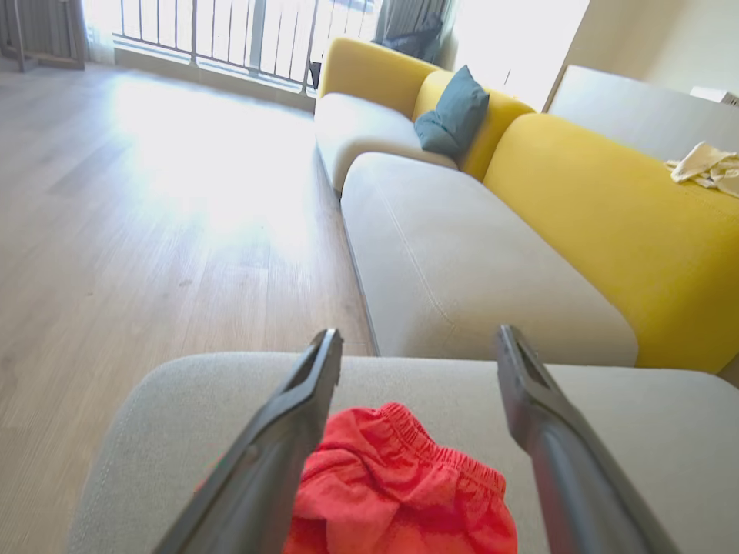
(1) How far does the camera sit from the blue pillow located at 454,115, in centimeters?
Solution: 162.2 cm.
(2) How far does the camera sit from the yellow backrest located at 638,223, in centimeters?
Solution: 83.4 cm.
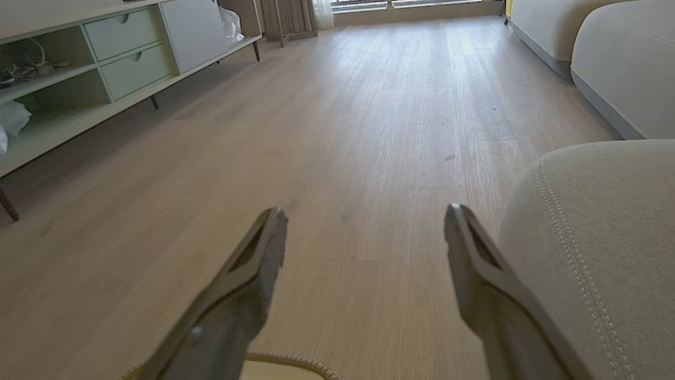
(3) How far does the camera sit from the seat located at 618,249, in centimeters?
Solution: 30.4 cm.
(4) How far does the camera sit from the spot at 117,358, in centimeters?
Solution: 74.1 cm.
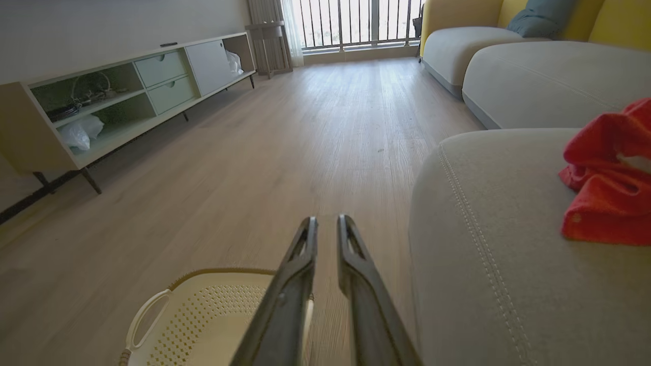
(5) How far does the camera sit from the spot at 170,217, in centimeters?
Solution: 92.8 cm.
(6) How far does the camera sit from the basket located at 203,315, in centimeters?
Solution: 50.0 cm.
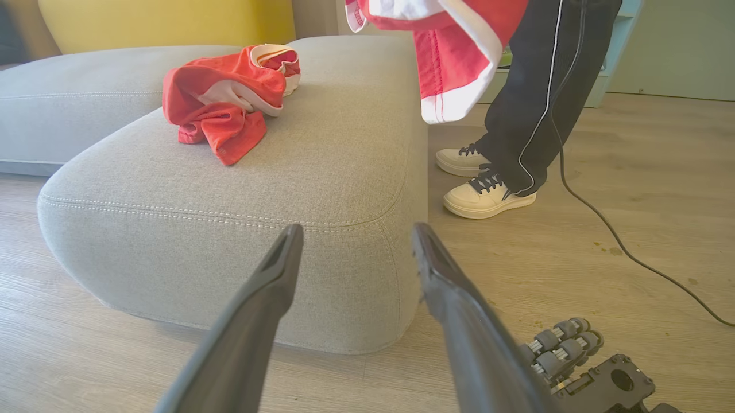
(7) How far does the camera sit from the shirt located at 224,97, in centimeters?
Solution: 36.4 cm.
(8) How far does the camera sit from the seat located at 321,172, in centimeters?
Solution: 33.8 cm.
